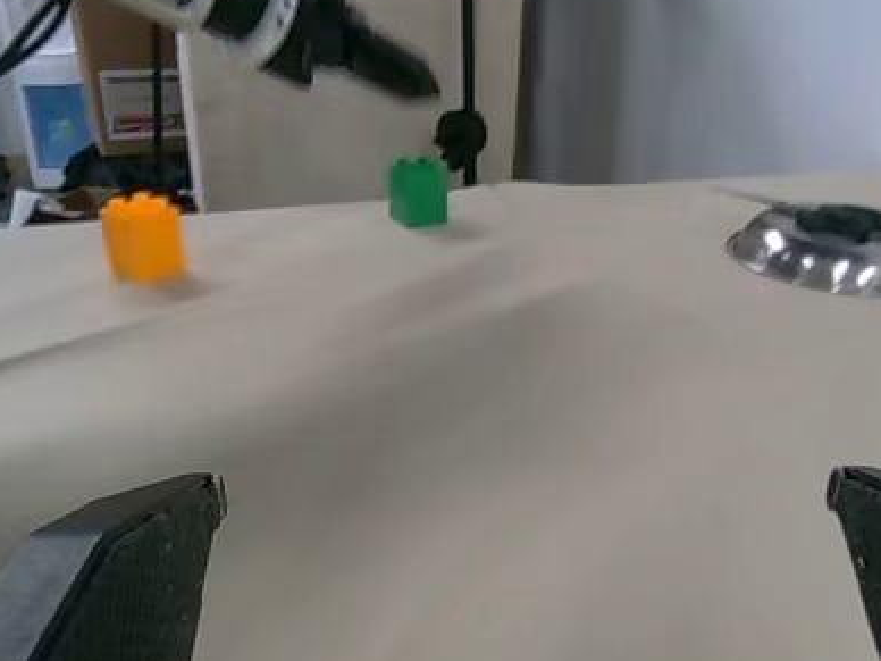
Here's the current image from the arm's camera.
**Question:** Let me know whether the green cube at (418, 178) exceeds 0.05 m in width.
(A) Yes
(B) No
**Answer:** B

